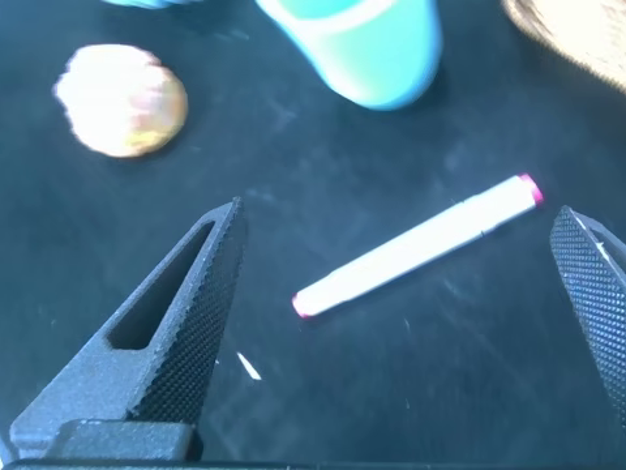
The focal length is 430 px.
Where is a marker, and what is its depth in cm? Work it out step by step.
Position in the image: (462, 223)
Edges: (294, 307), (536, 186)
Apparent size = sqrt((536 - 294)**2 + (307 - 186)**2) = 271 px
Real size ~ 15.5 cm
Depth = focal length * real size / apparent size = 430 * 15.5 / 271 = 24.6 cm
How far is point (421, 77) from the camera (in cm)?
25.1
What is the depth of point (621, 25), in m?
0.199
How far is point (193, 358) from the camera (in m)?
0.093
